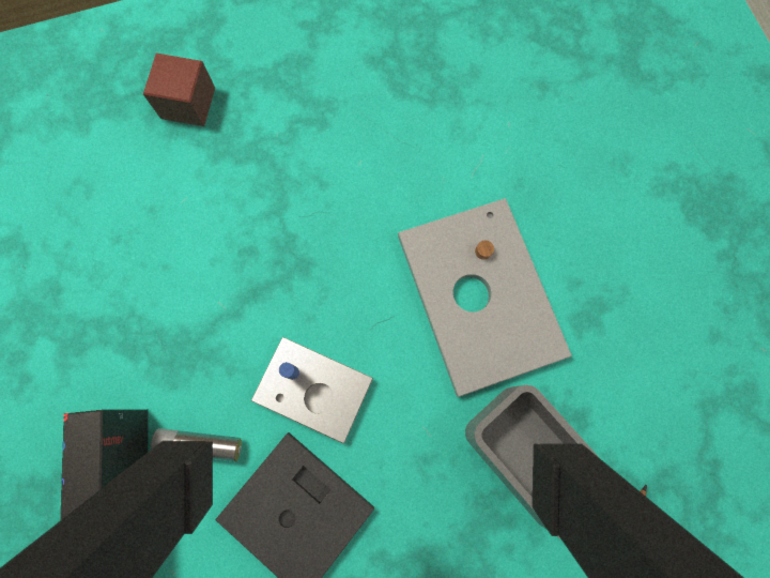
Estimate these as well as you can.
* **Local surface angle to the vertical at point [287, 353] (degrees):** 90
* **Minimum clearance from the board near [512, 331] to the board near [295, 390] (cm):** 5
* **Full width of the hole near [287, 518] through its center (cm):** 1
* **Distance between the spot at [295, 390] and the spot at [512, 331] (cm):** 14
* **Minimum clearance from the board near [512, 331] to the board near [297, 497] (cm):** 8
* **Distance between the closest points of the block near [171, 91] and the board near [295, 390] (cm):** 16
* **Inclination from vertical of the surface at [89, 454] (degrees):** 90
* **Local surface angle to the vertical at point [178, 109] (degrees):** 0
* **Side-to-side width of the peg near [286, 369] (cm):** 1
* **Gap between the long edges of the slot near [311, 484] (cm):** 1
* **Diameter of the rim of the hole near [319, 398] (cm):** 2
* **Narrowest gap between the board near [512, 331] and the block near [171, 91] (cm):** 16
